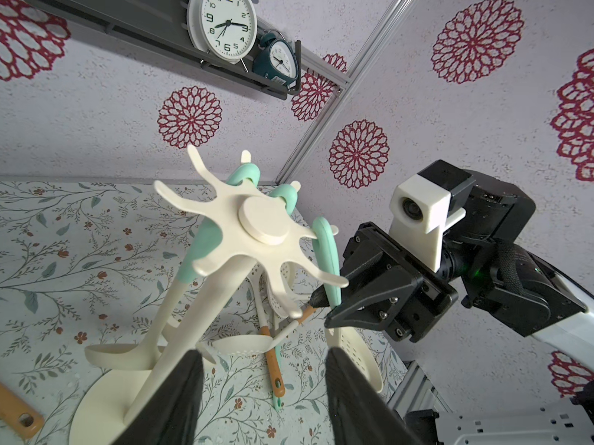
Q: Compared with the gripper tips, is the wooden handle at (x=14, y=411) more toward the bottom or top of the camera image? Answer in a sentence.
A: The wooden handle at (x=14, y=411) is nearer the bottom of the camera image than the gripper tips.
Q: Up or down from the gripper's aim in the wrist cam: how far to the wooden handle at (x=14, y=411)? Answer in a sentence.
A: To line the gripper up with the wooden handle at (x=14, y=411) in its own frame, it must move 23.4 cm down.
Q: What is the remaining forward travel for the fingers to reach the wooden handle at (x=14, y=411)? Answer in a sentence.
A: Moving straight along its axis, the tool tip reaches the level of the wooden handle at (x=14, y=411) after 10.4 cm.
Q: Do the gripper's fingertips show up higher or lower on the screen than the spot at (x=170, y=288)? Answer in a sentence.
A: In the image, the gripper's fingertips appear lower than the spot at (x=170, y=288).
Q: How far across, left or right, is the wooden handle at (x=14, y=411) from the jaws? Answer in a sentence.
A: The side-to-side move that centers the gripper on the wooden handle at (x=14, y=411) is 30.2 cm left.
